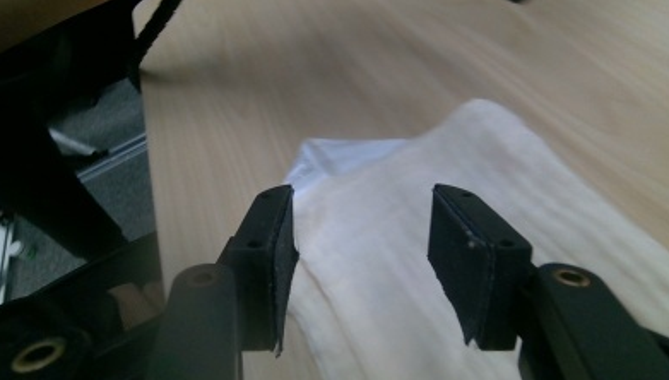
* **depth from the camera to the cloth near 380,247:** 17.8 cm.
